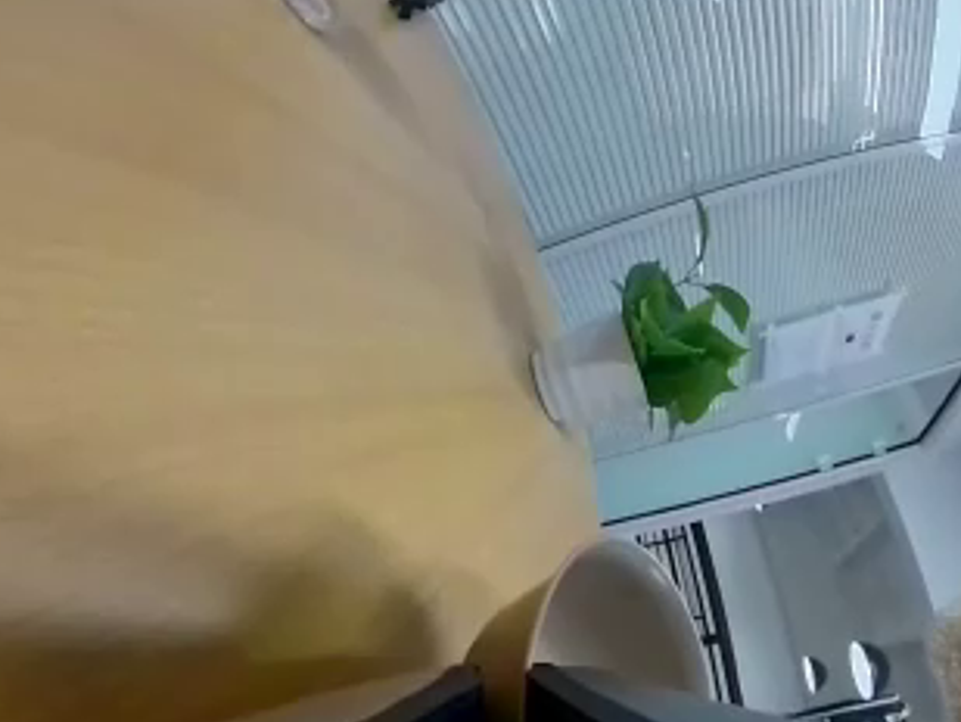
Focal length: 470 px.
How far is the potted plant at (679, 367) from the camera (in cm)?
41.0
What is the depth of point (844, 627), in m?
2.974
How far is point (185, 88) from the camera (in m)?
0.116
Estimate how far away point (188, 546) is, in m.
0.097
